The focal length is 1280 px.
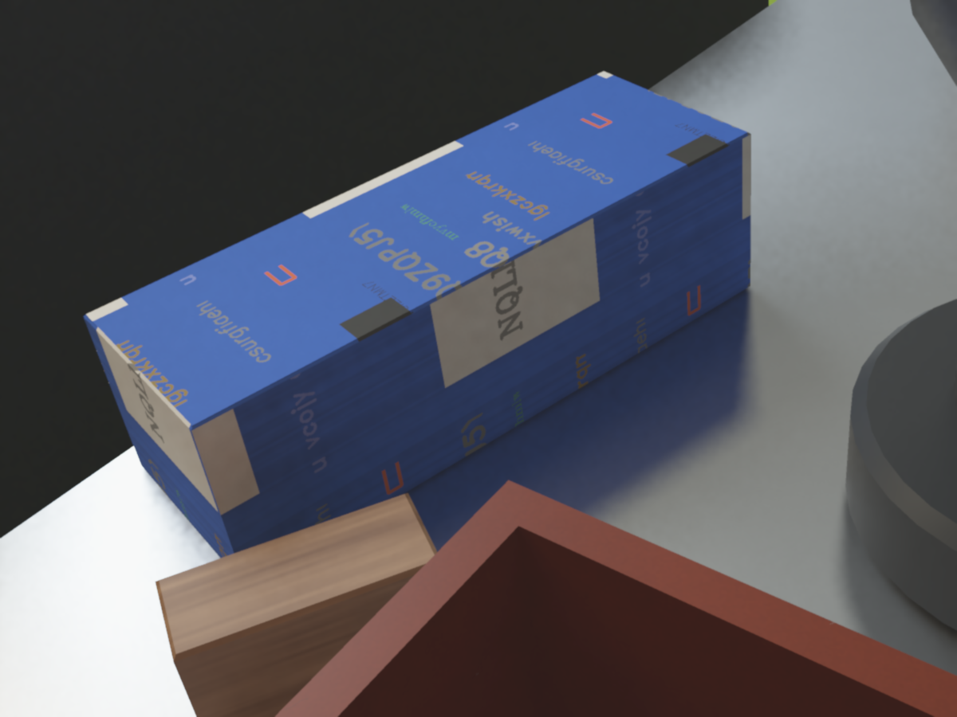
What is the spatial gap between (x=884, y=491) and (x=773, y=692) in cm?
15.1

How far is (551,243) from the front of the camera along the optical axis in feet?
1.27

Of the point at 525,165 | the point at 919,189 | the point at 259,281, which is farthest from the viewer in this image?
the point at 919,189

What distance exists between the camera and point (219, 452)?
344 mm

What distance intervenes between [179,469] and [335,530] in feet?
0.20

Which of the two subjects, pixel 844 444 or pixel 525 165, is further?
pixel 525 165

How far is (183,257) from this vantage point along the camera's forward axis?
661 millimetres

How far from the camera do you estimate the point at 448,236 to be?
1.290 feet

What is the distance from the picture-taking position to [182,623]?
1.040ft

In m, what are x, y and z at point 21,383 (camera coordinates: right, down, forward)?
(-0.219, 0.012, 0.614)

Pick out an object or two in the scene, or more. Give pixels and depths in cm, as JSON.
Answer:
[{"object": "box", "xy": [427, 309], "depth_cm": 36.7}]

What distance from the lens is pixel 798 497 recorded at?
1.229ft

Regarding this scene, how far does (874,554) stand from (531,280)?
12.6 centimetres

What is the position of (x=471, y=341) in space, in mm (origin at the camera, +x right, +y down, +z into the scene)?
(-2, -5, 384)

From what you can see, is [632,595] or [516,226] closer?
[632,595]

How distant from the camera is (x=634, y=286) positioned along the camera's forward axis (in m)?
0.42

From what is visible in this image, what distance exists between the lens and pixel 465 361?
0.39 m

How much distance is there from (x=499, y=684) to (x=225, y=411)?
14.4 cm
